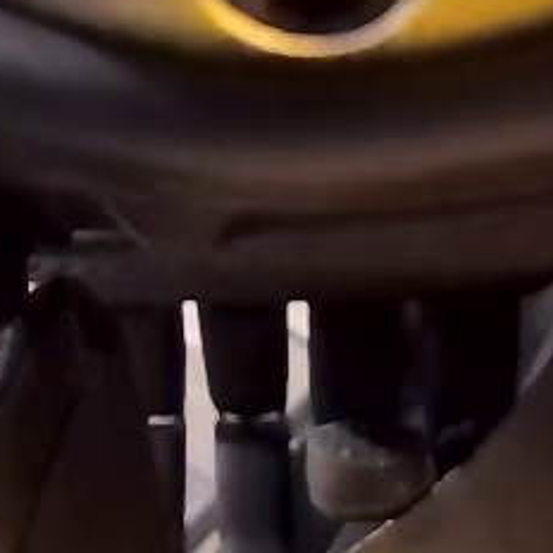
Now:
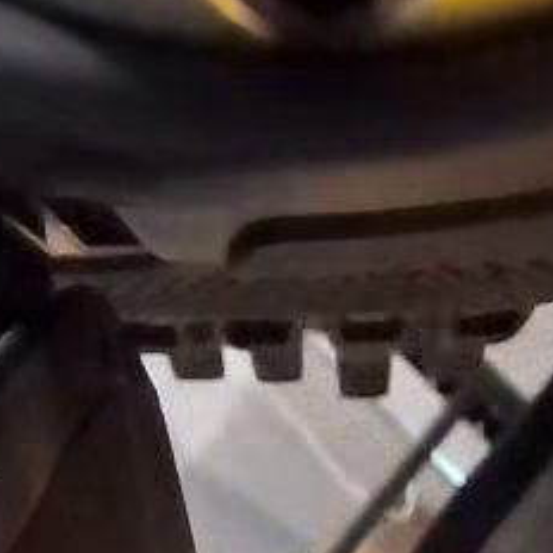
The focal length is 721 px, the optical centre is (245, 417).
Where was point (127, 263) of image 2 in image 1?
on the gripper
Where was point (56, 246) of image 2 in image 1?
moved
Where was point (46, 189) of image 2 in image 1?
on the gripper
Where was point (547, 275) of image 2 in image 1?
on the gripper
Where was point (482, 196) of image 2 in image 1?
on the gripper
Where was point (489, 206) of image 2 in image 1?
on the gripper
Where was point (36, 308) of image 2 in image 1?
on the gripper
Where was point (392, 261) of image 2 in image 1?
on the gripper
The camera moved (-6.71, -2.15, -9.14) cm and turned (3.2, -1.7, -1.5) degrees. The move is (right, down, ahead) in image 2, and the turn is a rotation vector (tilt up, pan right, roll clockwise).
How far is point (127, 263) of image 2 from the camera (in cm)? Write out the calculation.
Match in image 1: it moves with the camera, so can't triangulate
Depth by eye ~ 7.5 cm
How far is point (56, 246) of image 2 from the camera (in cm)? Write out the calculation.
Match in image 1: it moved, so can't triangulate
Depth by eye ~ 7.1 cm
